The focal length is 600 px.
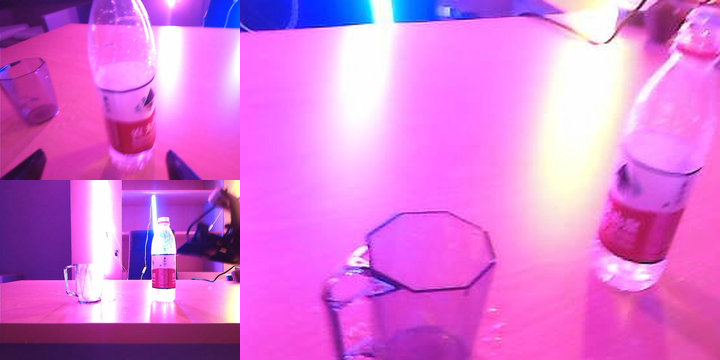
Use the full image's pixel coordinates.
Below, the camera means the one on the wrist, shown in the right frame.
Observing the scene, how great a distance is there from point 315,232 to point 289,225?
24 millimetres

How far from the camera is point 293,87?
2.529ft

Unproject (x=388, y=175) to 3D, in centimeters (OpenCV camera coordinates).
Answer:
(-9.4, -0.4, 63.0)

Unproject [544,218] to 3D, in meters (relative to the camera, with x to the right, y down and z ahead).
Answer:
(0.064, 0.038, 0.596)

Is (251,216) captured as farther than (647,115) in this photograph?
Yes

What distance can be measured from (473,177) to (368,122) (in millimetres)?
157

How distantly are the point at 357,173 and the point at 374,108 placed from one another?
147 millimetres

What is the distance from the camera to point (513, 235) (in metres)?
0.568

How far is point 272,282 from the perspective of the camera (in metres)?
0.485

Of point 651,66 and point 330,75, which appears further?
point 651,66

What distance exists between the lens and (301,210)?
567mm

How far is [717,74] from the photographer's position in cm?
100.4

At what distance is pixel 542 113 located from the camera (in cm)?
79.7

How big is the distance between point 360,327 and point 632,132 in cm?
25.5

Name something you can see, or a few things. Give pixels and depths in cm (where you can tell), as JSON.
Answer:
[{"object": "mineral water bottle", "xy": [655, 171]}, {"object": "pink table", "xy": [260, 166], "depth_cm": 61.9}, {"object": "clear mug", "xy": [418, 300]}]

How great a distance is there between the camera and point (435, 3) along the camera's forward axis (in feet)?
5.005

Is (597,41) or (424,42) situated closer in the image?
(424,42)

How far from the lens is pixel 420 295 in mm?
357
